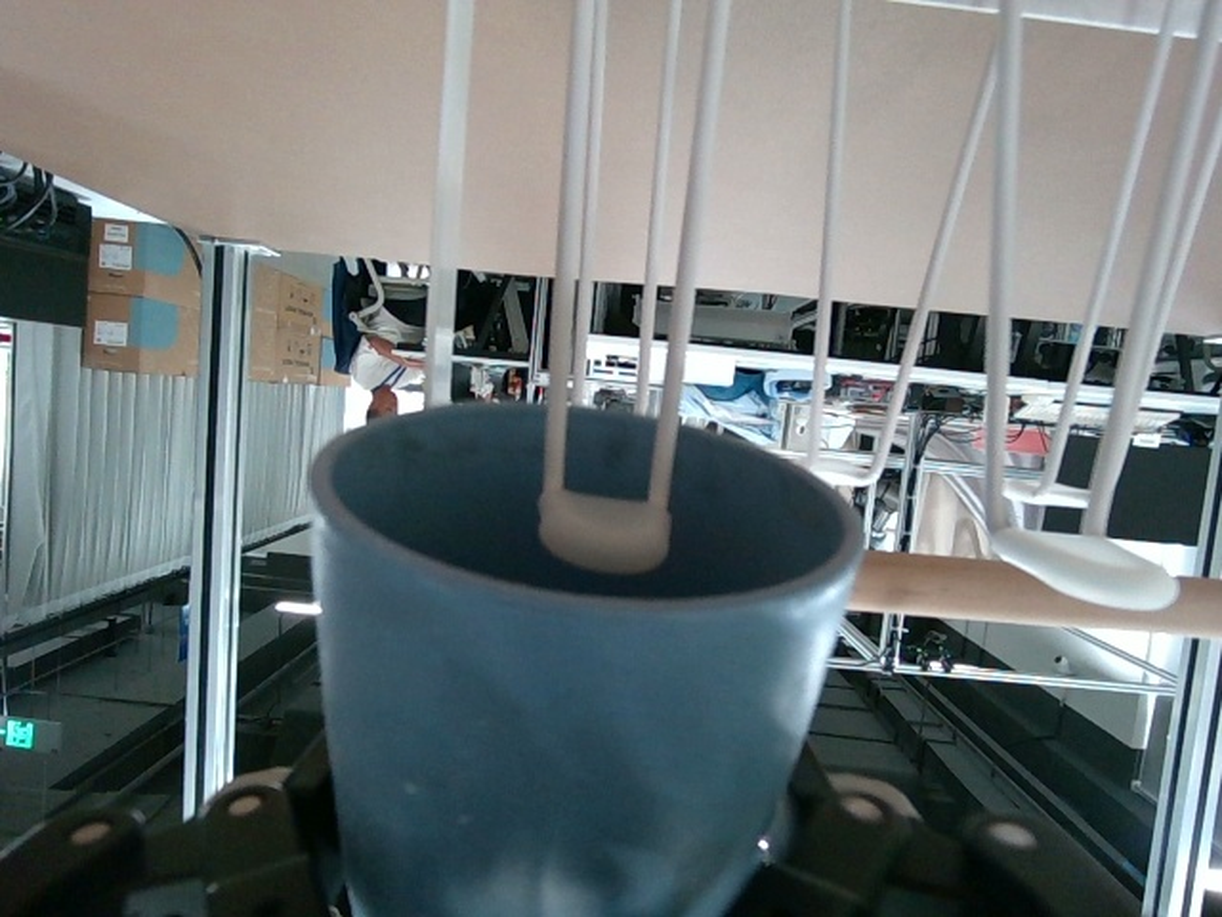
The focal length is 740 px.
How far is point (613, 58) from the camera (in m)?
0.30
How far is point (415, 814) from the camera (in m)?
0.09
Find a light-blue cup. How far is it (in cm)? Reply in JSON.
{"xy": [562, 740], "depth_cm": 8.0}
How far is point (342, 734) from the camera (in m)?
0.10
